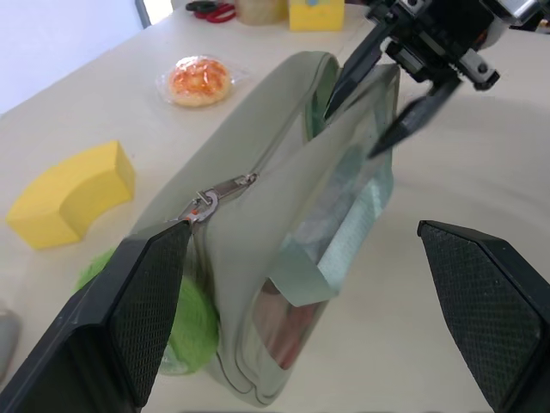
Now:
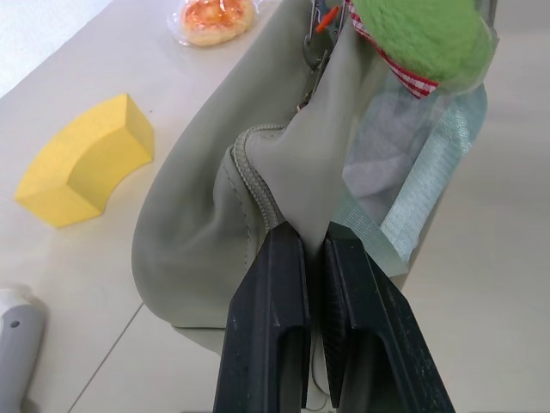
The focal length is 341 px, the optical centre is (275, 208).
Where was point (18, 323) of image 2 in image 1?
out of view
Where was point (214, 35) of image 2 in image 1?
[196, 100]
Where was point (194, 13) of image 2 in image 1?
[181, 80]
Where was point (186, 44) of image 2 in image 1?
[170, 102]
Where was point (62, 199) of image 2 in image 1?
[49, 224]
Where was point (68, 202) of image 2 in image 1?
[53, 228]
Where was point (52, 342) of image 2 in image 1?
[23, 352]
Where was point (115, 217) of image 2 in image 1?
[93, 244]
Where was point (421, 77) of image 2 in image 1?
moved
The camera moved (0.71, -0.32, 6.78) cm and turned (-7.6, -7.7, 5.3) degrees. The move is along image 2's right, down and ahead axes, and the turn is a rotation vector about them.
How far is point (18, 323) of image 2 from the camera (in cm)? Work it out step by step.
Match in image 1: out of view, so can't triangulate
Estimated depth ≈ 24.9 cm
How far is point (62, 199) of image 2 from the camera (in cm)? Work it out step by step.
Match in image 1: (49, 224)
Lens distortion: small
Corrected for the turn = (49, 224) rotated by (7.6, 7.7, -5.3) degrees = (110, 196)
Parallax in x = 110 − 62 = 48 px
Pixels from centre = 110 − 275 = -165 px
Depth = (focal length × move right − pixels from centre × move ahead) / parallax = (341 × 0.71 − (-165) × 6.78) / 48 = (242.11 − (-1118.7)) / 48 = 1360.81 / 48 = 28.4 cm
